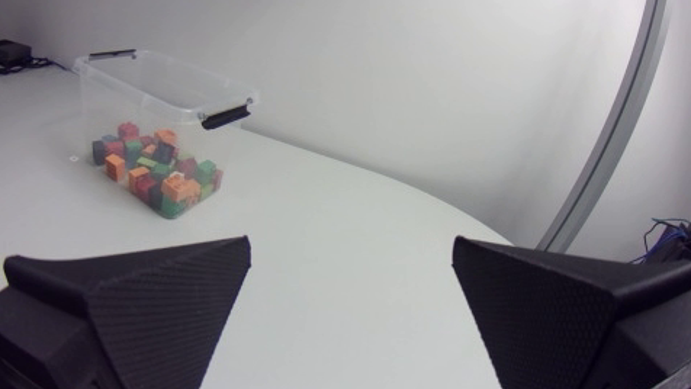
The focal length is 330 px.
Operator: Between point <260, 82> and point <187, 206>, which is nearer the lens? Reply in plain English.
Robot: point <187, 206>
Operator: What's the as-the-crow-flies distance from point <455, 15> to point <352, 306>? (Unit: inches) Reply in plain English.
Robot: roughly 25.3 inches
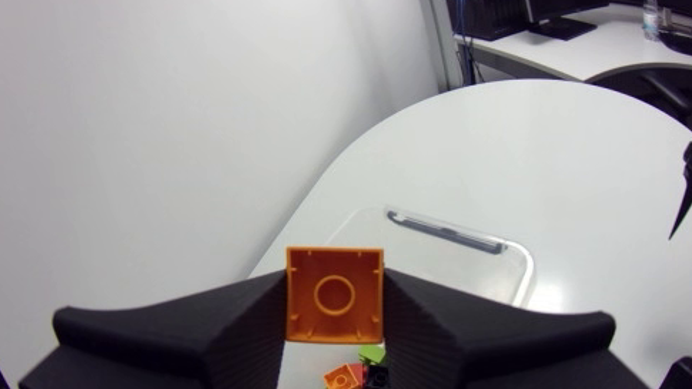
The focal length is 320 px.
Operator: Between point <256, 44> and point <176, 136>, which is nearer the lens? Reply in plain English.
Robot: point <176, 136>
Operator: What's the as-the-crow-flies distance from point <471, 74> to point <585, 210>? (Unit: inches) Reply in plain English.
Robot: roughly 42.8 inches
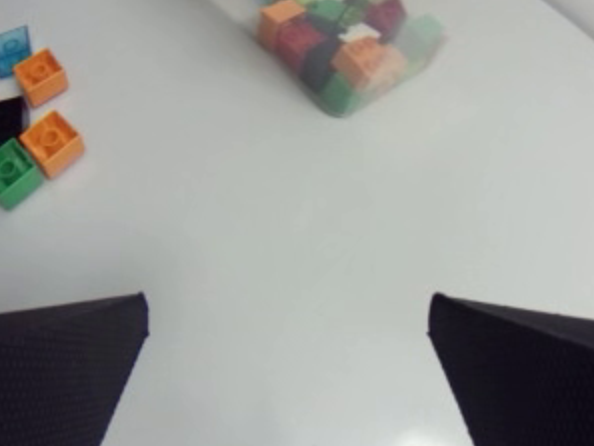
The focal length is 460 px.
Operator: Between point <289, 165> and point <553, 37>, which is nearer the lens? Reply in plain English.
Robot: point <289, 165>
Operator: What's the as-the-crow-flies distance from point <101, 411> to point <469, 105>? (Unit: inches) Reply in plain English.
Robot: roughly 14.9 inches
